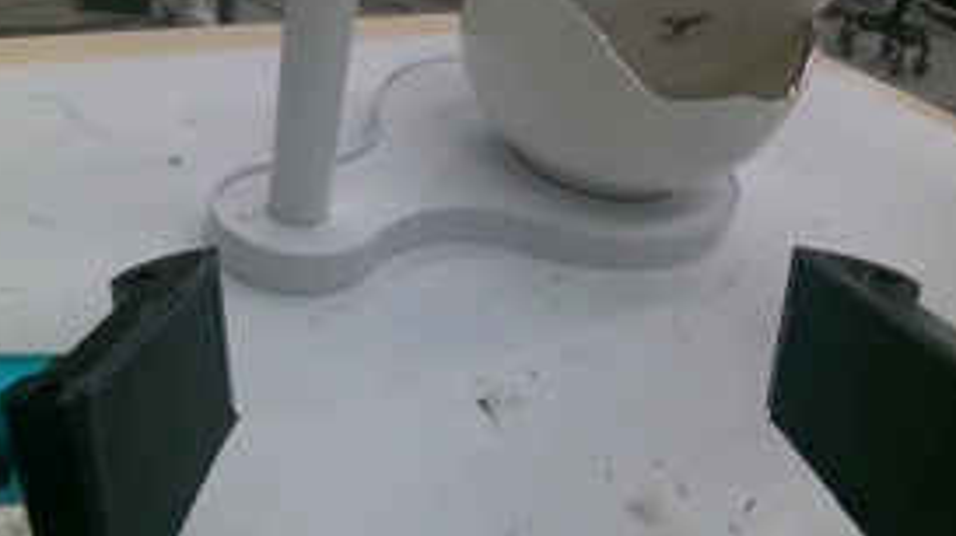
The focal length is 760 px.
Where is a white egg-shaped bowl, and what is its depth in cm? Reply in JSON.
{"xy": [628, 141], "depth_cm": 26.9}
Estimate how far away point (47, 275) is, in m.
0.23
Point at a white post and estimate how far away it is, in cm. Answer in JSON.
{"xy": [327, 1], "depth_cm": 21.1}
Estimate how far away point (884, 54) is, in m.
3.18
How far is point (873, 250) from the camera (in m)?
0.36
